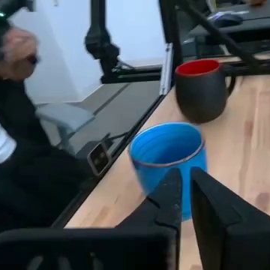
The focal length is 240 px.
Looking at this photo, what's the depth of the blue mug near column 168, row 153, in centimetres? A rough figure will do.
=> ~32 cm.
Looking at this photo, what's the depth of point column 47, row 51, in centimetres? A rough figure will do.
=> ~309 cm.
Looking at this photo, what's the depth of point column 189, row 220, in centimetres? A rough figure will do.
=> ~30 cm.
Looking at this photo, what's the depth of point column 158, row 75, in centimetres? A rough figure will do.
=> ~76 cm.
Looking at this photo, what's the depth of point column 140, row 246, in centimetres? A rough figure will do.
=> ~4 cm.
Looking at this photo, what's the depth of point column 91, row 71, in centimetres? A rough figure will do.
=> ~344 cm.
